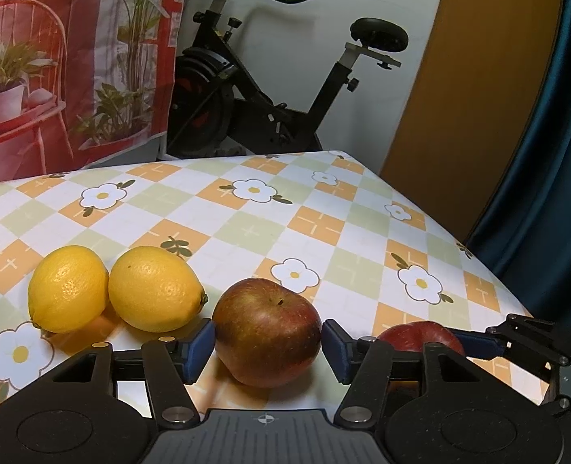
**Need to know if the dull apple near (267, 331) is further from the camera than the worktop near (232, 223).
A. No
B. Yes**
A

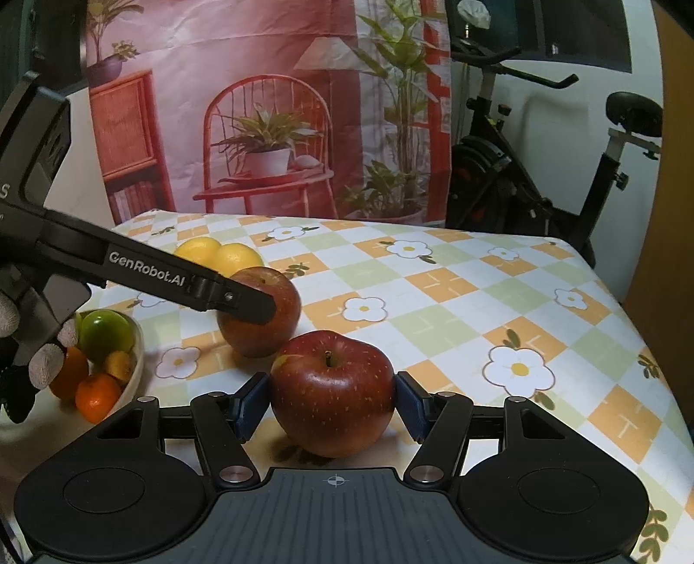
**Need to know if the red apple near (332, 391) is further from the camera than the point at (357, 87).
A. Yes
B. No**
B

